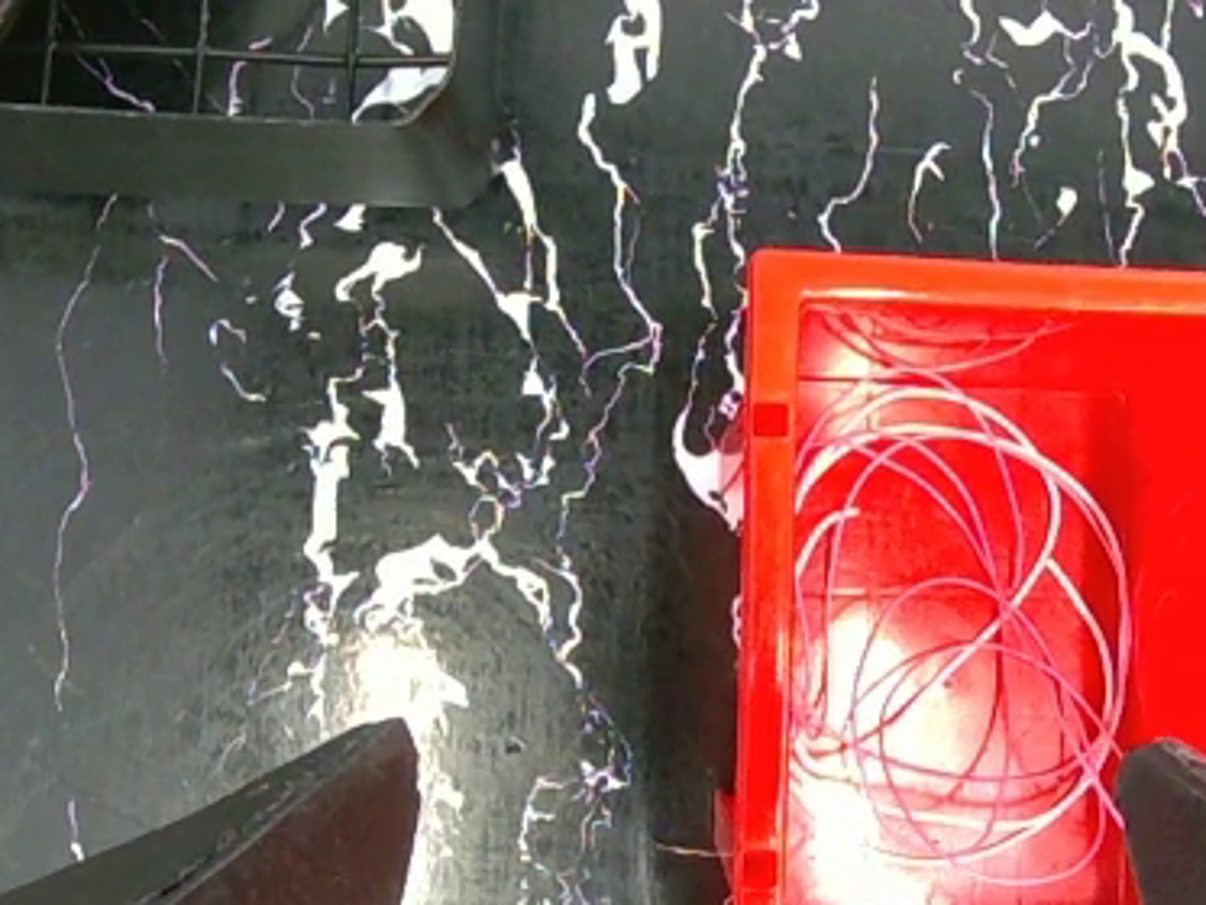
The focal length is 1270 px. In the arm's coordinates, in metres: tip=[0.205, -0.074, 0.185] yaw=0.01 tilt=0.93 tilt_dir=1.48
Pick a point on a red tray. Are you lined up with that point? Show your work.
Red tray: pixel (1159, 386)
Going straight down, the gripper lands at: (694, 710)
Error right in the image ≈ 0.113 m
Error up in the image ≈ 0.082 m
Image right, in the arm's axes = (cos(yaw), sin(yaw)) = (cos(0.01), sin(0.01)) = (1.000, 0.010)
Image up, in the arm's axes = (-sin(yaw), cos(yaw)) = (-0.010, 1.000)
Move = error right × image right + error up × image up = 0.113 × (1.000, 0.010) + 0.082 × (-0.010, 1.000) = (0.112, 0.083) m
New position = tip + move = (0.205, -0.074) + (0.112, 0.083) = (0.317, 0.009) m
Length of the move = √(0.112² + 0.083²) = 0.139 m
Lined up (within 0.02 m)? 0.139 ≥ 0.02, so no
